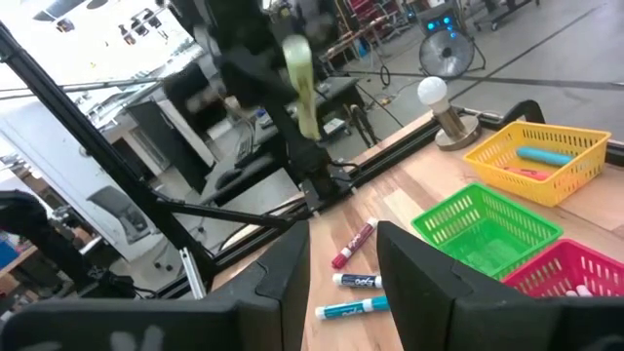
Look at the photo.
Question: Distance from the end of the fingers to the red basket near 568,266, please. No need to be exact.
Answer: 33 centimeters

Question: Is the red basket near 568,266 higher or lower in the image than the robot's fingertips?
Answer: Lower

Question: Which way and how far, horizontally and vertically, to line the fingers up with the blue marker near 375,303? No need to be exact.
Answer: Right: 8 centimeters / down: 26 centimeters

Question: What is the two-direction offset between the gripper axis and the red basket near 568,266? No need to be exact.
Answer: Right: 25 centimeters / down: 14 centimeters

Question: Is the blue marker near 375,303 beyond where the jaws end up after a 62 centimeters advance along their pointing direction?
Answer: No

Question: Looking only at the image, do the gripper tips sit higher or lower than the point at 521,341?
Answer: Higher

